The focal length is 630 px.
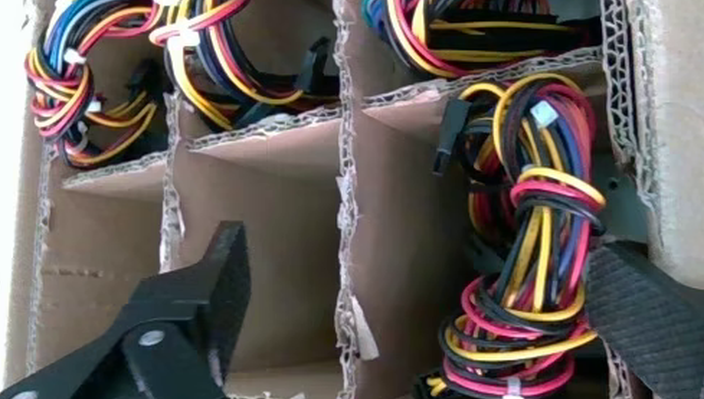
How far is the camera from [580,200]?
0.477 feet

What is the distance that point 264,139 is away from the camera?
0.225 m

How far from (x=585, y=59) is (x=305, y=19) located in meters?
0.161

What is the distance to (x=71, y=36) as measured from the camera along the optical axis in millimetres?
246

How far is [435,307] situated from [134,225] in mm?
172

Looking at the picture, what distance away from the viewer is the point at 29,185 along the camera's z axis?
0.287m

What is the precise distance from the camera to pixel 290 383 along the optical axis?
0.741 feet

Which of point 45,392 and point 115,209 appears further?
point 115,209

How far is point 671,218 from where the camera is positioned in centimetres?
13.2

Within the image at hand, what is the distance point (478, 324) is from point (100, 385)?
0.086m

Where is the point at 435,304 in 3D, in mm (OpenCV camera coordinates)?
(29, 36, 214)

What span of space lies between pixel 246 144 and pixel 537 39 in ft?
0.364

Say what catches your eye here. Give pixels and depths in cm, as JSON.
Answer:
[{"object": "power supply", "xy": [523, 284], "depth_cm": 14.8}]

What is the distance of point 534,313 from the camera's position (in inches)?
5.69

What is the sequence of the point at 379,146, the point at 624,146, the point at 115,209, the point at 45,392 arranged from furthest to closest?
the point at 115,209, the point at 379,146, the point at 624,146, the point at 45,392

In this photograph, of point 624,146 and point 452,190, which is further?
point 452,190

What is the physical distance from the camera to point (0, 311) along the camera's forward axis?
280 millimetres

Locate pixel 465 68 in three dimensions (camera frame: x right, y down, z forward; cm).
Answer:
(3.8, -4.4, 21.0)
